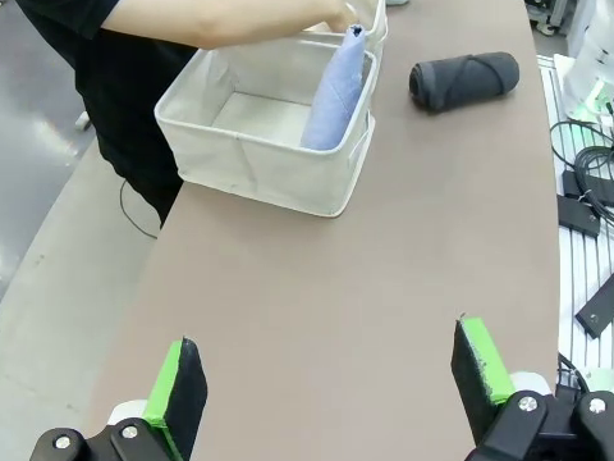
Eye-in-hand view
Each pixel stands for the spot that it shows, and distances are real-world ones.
Straight-line distance, point [416, 217] to point [425, 170]: 9 cm.
The distance from point [360, 412] to point [545, 35] is 257 cm.
Relative to the camera, point [425, 170] sits at a depth of 71 cm.
From the lens, point [372, 370] is about 56 cm away.
As far as I can tell, point [416, 217] is 67 cm from the camera.
